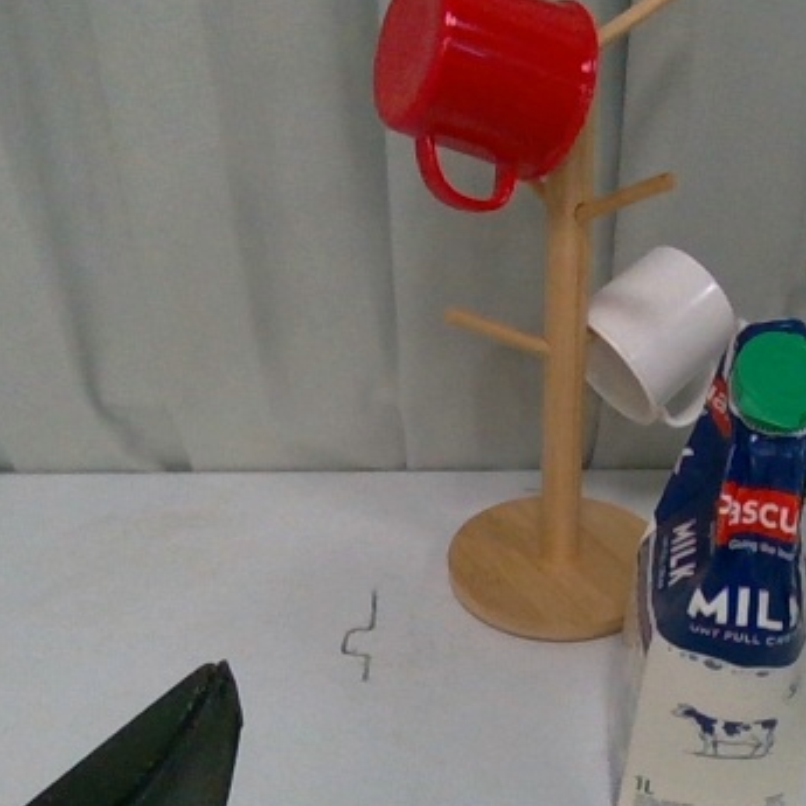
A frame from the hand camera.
The separation between the fingertips and the cup at (484, 66) measures 0.31 m.
